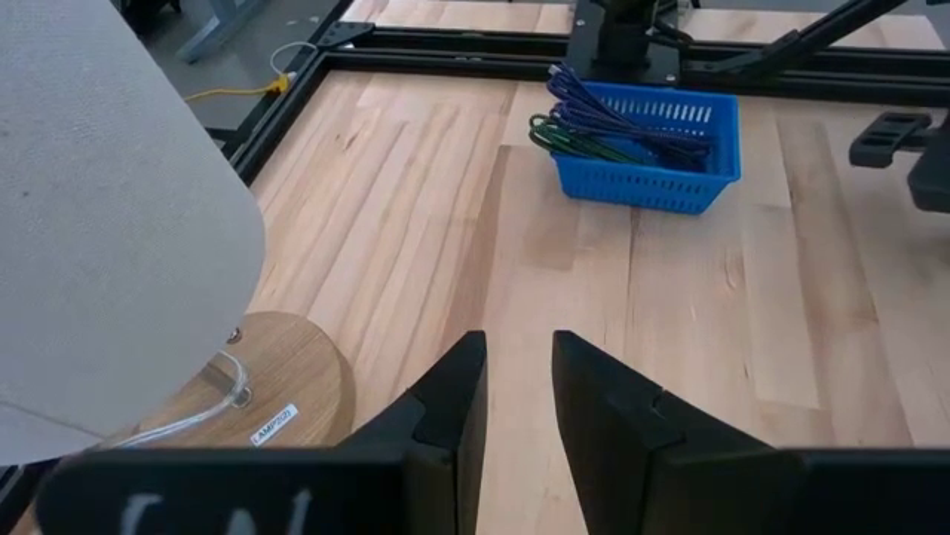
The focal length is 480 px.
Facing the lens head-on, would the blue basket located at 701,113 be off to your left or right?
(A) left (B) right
A
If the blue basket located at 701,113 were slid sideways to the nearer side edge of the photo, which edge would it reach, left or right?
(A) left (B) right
B
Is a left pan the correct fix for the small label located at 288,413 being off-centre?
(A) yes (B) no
A
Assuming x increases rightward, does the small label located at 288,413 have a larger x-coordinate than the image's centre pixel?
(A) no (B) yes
A
